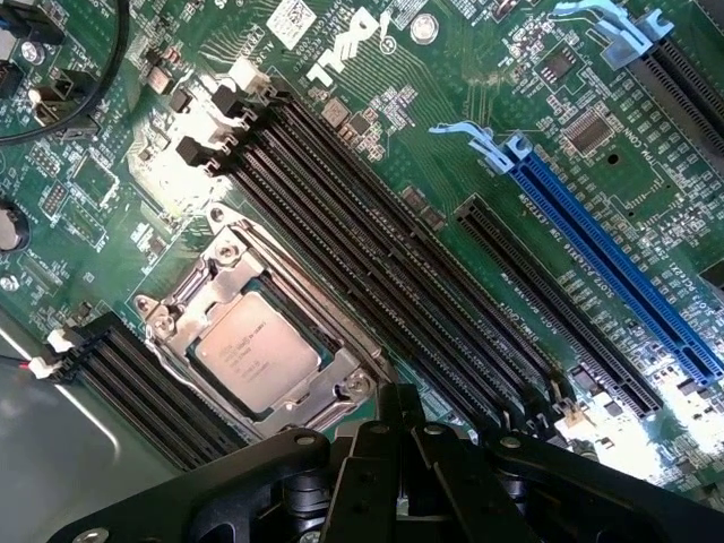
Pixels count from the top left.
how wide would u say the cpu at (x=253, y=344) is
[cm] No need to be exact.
4 cm
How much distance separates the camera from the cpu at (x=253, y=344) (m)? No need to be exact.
0.17 m
